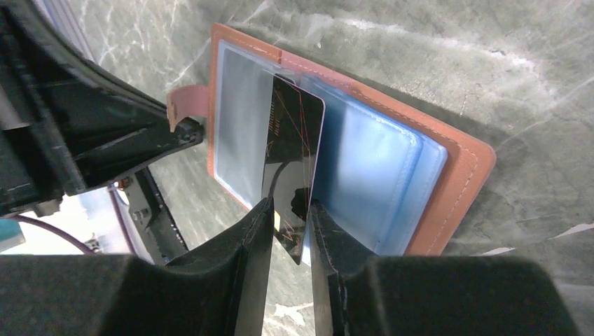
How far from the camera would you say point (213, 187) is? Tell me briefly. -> Somewhere near 23.8 cm.
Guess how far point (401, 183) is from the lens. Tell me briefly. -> The camera is 11.4 cm from point (401, 183).
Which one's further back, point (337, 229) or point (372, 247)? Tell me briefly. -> Point (372, 247) is further away.
